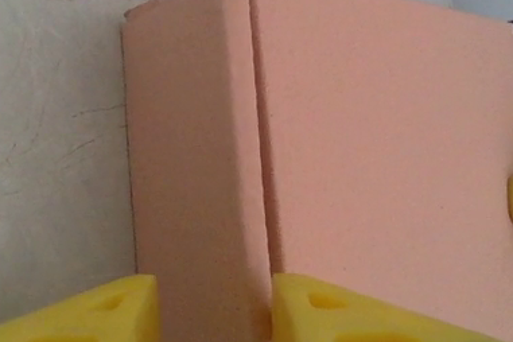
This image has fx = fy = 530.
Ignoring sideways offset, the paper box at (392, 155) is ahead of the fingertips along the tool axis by 5 centimeters.
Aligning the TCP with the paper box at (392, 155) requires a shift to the right.
